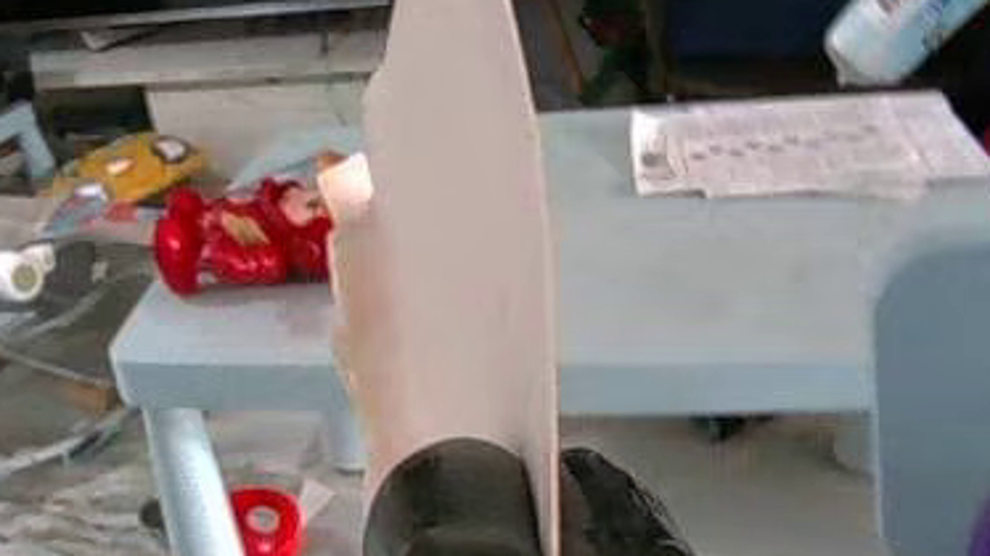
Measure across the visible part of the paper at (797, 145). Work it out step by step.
True size: about 30.8 cm
Edges: (633, 145), (980, 145)
Apparent size = 980 - 633 = 347 px
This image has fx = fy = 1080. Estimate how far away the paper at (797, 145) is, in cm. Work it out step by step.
Depth = focal length * true size / apparent size = 1080 * 30.8 / 347 = 95.9 cm
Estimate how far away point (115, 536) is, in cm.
136.4
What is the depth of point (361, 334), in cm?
15.3
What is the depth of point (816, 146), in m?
0.992
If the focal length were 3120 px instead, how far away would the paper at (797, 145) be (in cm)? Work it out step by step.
Depth = focal length * true size / apparent size = 3120 * 30.8 / 347 = 276.9 cm
